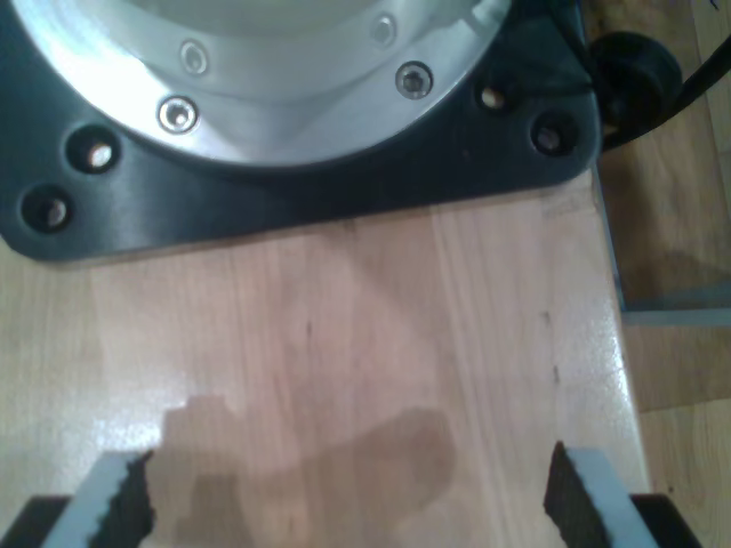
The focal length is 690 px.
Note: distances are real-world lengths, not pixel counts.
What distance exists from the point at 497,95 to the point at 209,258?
7.9 cm

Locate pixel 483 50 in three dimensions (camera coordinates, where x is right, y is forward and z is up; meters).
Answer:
(0.027, 0.160, 0.052)

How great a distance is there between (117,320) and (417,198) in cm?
7.9

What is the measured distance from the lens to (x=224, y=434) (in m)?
0.170

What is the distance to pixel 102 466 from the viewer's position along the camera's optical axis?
4.63 inches

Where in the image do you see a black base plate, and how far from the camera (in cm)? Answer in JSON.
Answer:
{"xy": [287, 218], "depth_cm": 15.4}

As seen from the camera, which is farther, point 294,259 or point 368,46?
point 294,259

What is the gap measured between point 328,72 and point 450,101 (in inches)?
1.91

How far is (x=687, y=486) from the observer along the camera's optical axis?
959mm

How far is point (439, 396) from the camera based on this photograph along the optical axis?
0.567 ft

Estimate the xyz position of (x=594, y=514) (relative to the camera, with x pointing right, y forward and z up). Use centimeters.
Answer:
(3.5, 10.7, -3.6)

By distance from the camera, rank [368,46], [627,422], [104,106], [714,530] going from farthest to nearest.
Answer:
[714,530], [627,422], [104,106], [368,46]

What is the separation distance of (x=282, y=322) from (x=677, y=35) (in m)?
1.006

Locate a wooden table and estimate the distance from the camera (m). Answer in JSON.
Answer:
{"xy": [377, 344], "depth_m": 0.173}

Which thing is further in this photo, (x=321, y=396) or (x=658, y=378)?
(x=658, y=378)

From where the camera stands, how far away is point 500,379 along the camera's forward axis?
0.174m

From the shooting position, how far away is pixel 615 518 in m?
0.104

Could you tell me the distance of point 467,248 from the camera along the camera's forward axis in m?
0.175

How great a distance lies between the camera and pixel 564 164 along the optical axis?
0.563 feet
